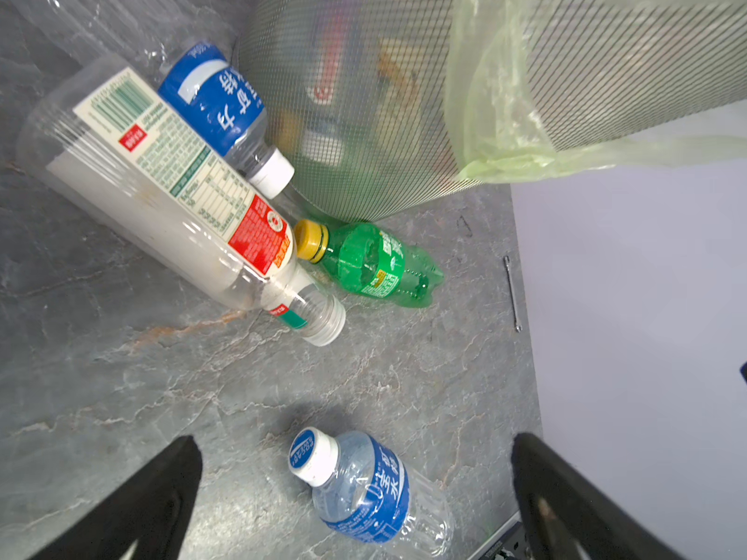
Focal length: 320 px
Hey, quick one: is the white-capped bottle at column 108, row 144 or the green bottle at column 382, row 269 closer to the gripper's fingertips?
white-capped bottle
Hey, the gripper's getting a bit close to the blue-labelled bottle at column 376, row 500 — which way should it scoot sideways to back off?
left
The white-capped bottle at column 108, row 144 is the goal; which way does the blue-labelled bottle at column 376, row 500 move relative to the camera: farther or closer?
closer
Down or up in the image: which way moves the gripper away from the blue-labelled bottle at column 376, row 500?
up
